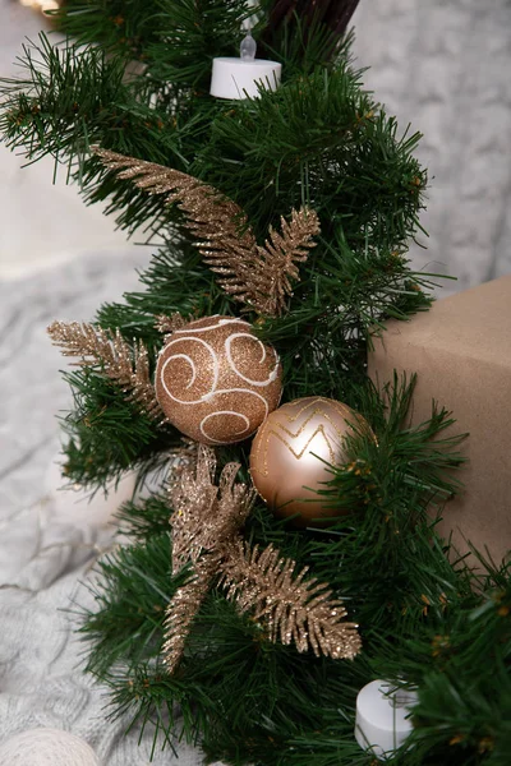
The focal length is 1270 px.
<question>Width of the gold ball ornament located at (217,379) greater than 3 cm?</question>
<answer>yes</answer>
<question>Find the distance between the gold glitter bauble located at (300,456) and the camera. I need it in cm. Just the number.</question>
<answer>59.3</answer>
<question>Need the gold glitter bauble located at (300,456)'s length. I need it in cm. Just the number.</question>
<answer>5.9</answer>
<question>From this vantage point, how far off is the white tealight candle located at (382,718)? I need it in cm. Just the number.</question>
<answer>55.9</answer>
